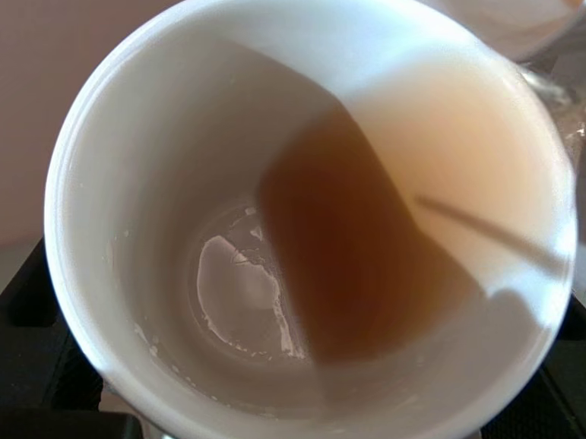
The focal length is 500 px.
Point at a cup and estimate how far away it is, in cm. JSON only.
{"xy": [284, 47], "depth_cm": 9.9}
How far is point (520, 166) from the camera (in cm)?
8.6
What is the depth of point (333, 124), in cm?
11.9
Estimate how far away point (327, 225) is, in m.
0.134
